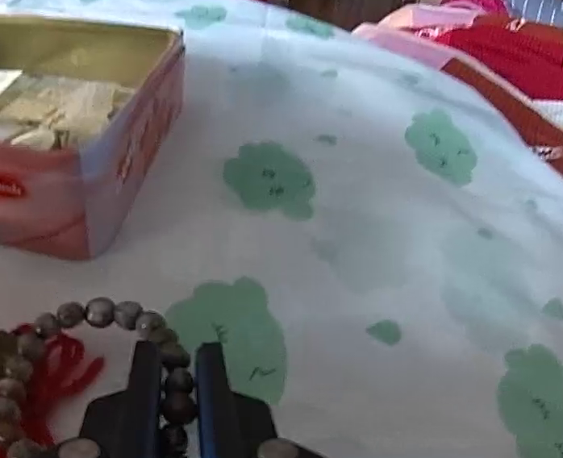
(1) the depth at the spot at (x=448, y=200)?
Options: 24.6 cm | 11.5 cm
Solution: 24.6 cm
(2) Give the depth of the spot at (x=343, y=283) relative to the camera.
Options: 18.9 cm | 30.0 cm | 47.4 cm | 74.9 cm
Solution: 18.9 cm
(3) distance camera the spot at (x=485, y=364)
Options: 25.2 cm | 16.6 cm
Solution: 16.6 cm
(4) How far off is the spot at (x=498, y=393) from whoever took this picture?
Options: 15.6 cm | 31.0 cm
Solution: 15.6 cm
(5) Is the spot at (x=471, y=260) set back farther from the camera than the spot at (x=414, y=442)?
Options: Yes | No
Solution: Yes
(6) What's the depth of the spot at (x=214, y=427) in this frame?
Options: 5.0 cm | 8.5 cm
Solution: 8.5 cm
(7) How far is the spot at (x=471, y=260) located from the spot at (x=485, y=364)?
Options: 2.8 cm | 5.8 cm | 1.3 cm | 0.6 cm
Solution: 5.8 cm
